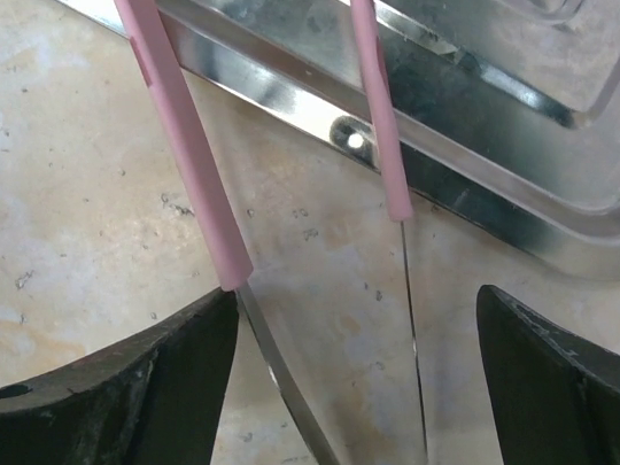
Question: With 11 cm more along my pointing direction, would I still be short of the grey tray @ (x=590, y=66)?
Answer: Nope.

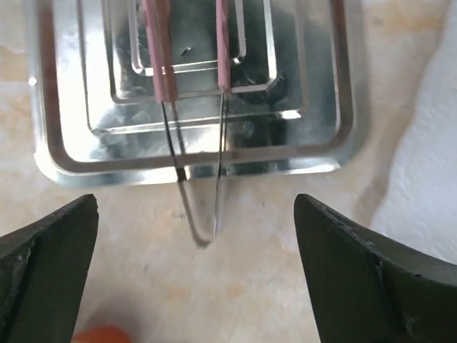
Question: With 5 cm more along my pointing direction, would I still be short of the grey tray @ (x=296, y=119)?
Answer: Yep.

